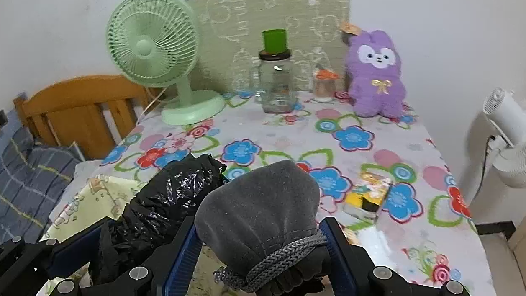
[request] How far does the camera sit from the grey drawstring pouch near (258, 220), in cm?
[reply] 9.9cm
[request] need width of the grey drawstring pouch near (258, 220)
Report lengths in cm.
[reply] 4.4cm
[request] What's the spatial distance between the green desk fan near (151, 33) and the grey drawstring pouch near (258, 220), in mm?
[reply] 471mm
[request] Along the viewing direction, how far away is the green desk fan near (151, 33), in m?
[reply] 0.428m
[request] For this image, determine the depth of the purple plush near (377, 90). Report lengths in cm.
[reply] 50.8cm
